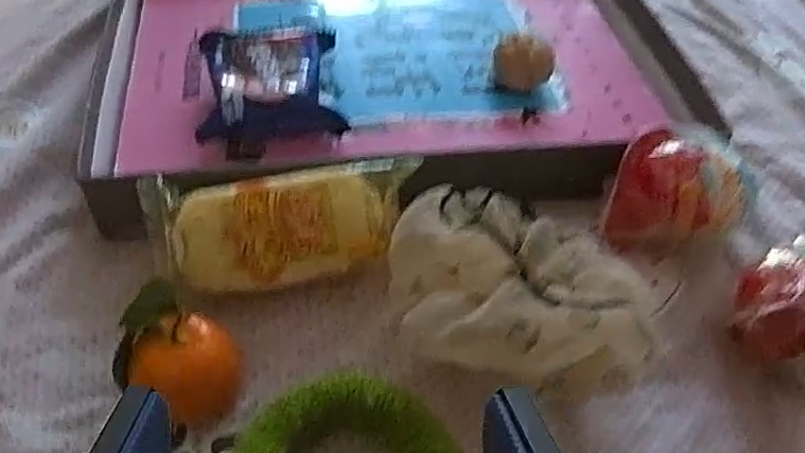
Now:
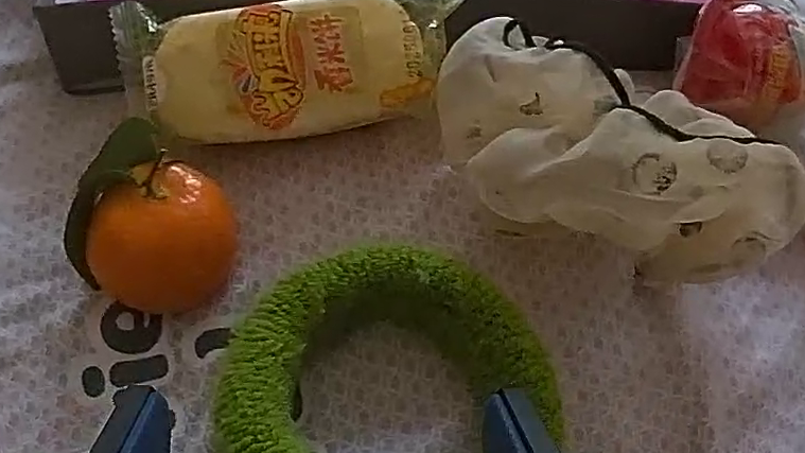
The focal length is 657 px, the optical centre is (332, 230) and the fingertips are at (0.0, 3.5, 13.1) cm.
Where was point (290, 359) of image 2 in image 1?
out of view
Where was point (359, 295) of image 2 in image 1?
[325, 413]
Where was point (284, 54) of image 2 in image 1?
[273, 225]
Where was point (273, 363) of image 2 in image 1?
out of view
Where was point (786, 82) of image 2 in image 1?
[697, 210]
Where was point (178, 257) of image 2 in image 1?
[195, 382]
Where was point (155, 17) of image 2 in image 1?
[172, 191]
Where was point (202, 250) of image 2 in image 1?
[213, 378]
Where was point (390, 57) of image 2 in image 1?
[355, 222]
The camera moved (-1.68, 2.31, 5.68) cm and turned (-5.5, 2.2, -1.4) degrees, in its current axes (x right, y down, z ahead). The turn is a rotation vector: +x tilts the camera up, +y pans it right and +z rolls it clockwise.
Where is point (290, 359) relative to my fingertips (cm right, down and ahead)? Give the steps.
Same point in image 1: out of view, so can't triangulate
Depth ≈ 13.9 cm
Right of the camera = (x − centre x) × depth / focal length = (290 − 332) × 13.9 / 657 = -0.9 cm
Down from the camera = (y − centre y) × depth / focal length = (359 − 230) × 13.9 / 657 = 2.7 cm
From the fingertips = (right, down, depth) − fingertips = (-0.9, 2.7, 13.9) − (0.0, 3.5, 13.1) = (-0.9, -0.8, 0.8) cm
Between the fingers? maybe
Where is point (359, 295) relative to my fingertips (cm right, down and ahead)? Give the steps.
Same point in image 1: (325, 413)
Lens distortion: small
With the camera's turn undone = (325, 413) rotated by (5.5, -2.2, 1.4) degrees = (297, 346)
Shift in x = 297 − 359 = -62 px
Pixels from centre = 297 − 332 = -35 px
Depth = (focal length × move right − pixels from centre × move ahead) / shift = (657 × (-1.68) − (-35) × 5.68) / (-62) = (-1103.76 − (-198.8)) / (-62) = -904.96 / (-62) = 14.6 cm
Right of the camera = (x − centre x) × depth / focal length = (359 − 332) × 14.6 / 657 = 0.6 cm
Down from the camera = (y − centre y) × depth / focal length = (295 − 230) × 14.6 / 657 = 1.4 cm
From the fingertips = (right, down, depth) − fingertips = (0.6, 1.4, 14.6) − (0.0, 3.5, 13.1) = (0.6, -2.1, 1.5) cm
Between the fingers? no
